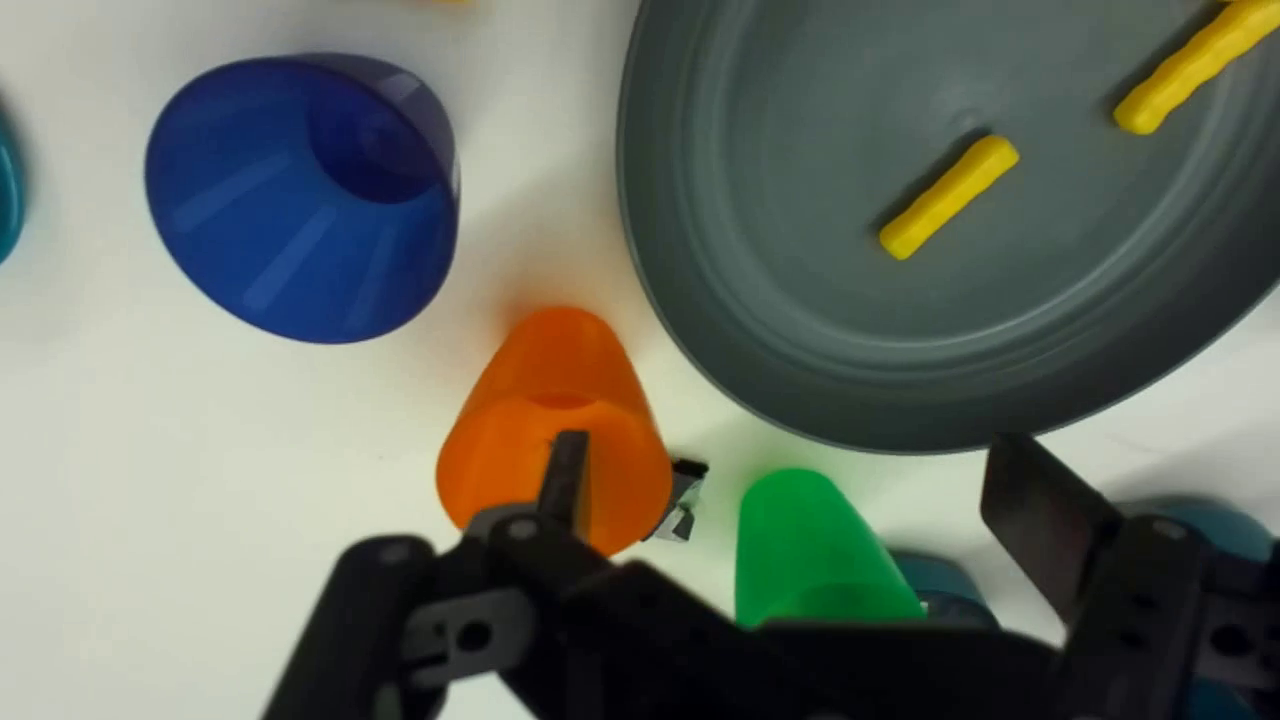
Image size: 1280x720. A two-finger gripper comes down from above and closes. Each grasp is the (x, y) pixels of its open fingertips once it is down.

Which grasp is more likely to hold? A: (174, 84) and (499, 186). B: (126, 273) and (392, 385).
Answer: A

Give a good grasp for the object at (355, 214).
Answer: [[200, 58], [456, 285]]

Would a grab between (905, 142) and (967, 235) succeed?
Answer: Yes

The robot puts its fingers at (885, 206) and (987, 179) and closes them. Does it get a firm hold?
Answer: No

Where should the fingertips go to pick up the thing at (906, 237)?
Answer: [[911, 162], [962, 219]]

